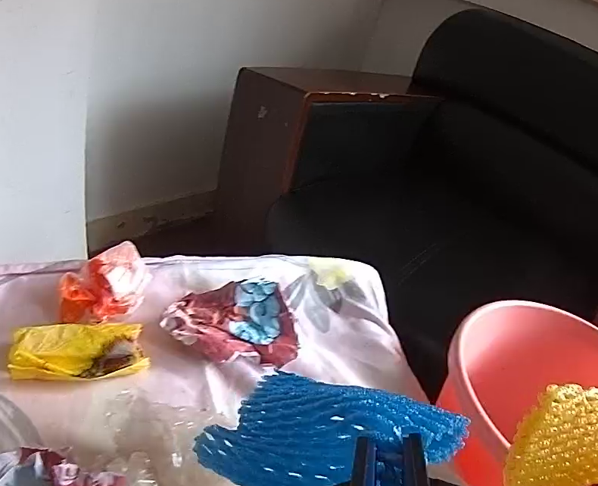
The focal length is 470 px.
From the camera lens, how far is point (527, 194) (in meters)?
0.946

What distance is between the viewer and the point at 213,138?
1.345 meters

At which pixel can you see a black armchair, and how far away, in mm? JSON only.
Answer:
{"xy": [507, 198], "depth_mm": 972}

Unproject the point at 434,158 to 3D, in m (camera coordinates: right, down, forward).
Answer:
(0.315, -0.210, 1.081)

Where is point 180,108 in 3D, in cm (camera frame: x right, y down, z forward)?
(-32.7, -36.9, 120.8)

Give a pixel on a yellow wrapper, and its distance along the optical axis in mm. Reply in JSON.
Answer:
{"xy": [76, 350], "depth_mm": 263}

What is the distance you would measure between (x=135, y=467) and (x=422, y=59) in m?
1.172

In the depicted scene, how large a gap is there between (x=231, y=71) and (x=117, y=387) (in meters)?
1.138

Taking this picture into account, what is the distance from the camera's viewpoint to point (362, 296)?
1.231ft

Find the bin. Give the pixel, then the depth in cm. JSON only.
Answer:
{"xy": [492, 334], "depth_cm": 37.1}

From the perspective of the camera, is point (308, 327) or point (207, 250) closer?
point (308, 327)

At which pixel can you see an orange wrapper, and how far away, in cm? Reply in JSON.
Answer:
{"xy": [102, 289], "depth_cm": 28.3}

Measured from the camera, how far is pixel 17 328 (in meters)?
0.291

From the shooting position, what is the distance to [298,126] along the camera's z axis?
2.547ft

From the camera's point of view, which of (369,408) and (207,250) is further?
(207,250)

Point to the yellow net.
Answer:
(583, 437)

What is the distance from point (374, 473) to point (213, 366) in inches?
8.63

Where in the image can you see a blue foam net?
(318, 433)

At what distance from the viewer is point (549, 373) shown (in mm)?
391

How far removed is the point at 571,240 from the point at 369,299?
0.728 metres

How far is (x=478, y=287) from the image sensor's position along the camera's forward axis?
0.696 m

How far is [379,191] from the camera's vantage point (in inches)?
36.52
